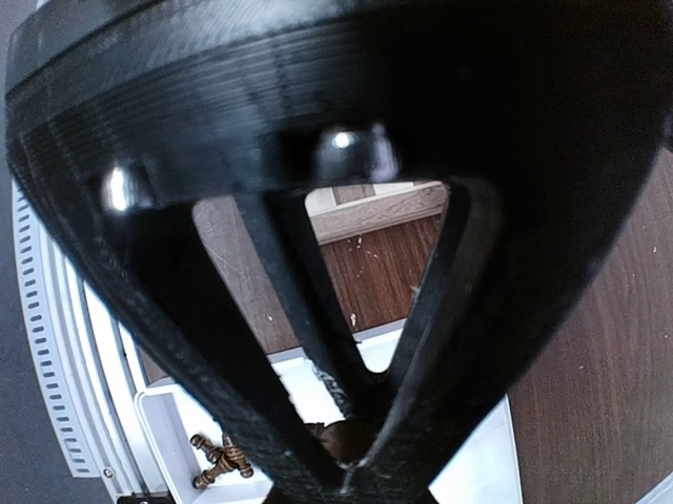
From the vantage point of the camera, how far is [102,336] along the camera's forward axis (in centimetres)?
25.5

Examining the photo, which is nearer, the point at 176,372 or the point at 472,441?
the point at 176,372

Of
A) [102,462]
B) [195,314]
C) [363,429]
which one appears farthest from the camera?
[102,462]

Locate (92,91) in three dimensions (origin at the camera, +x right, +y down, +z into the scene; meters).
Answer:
(-0.026, -0.016, 0.028)

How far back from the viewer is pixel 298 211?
8.3 centimetres

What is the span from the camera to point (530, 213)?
22mm

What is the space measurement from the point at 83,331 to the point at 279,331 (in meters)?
0.18

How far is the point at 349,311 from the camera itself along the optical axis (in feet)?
0.90

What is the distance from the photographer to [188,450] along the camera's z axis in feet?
0.81

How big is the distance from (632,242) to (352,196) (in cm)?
31.3

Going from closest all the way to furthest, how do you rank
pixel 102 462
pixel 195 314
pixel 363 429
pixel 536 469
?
pixel 195 314 → pixel 363 429 → pixel 102 462 → pixel 536 469

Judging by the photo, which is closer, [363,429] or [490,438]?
[363,429]

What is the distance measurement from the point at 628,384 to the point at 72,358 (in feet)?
1.83

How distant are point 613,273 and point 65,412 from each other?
1.826 feet

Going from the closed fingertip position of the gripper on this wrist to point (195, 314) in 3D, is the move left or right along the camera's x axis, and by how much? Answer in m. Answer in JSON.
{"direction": "left", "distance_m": 0.020}

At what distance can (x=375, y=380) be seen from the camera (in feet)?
0.28

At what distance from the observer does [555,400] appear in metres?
0.28

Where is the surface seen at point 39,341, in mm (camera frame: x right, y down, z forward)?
(-287, 88, 246)

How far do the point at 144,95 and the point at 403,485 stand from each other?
69 millimetres

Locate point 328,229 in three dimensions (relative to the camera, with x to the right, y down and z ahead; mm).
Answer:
(-9, -14, 256)

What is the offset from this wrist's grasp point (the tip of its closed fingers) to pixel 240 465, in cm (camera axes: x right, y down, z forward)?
(-8.2, 11.6, 14.6)

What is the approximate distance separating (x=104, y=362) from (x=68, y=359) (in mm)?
42

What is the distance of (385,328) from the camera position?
258mm

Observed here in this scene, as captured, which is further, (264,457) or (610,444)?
(610,444)

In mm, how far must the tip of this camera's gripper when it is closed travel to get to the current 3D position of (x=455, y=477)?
244

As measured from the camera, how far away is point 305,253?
8.0 cm

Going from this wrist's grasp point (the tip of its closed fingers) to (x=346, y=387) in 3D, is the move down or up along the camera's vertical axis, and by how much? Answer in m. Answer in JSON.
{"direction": "up", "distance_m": 0.021}
